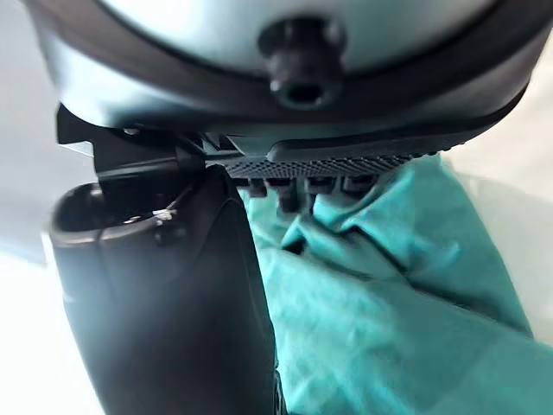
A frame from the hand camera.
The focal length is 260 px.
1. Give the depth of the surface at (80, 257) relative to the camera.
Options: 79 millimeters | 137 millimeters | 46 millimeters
46 millimeters
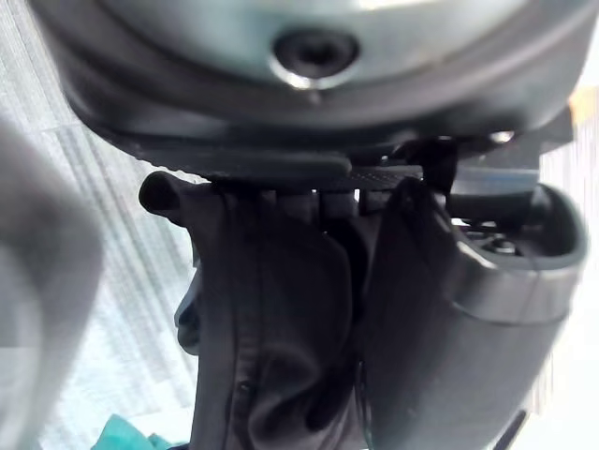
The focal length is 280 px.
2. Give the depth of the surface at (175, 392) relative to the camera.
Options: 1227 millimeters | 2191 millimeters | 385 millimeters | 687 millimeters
687 millimeters
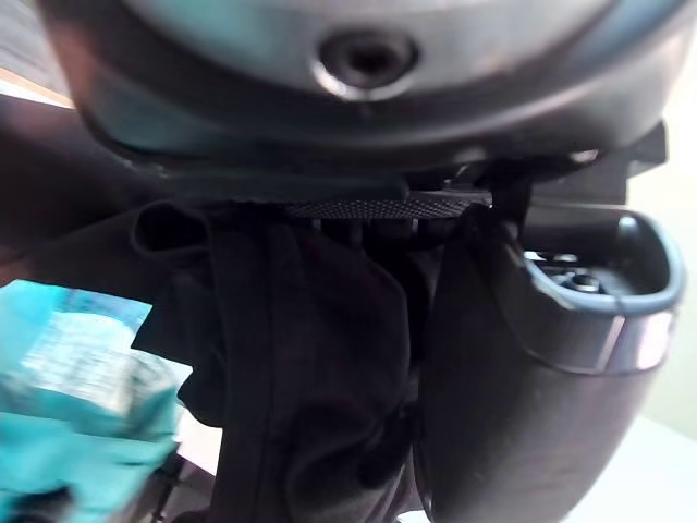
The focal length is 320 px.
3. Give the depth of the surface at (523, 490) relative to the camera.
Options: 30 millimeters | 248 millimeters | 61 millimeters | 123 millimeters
61 millimeters
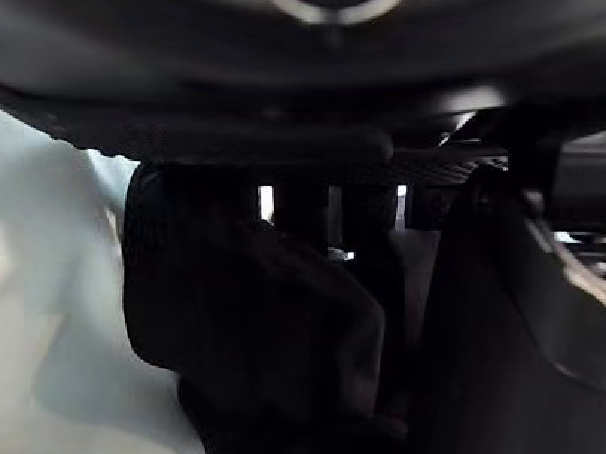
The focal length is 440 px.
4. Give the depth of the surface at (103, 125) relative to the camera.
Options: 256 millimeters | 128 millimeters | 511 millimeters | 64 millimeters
64 millimeters
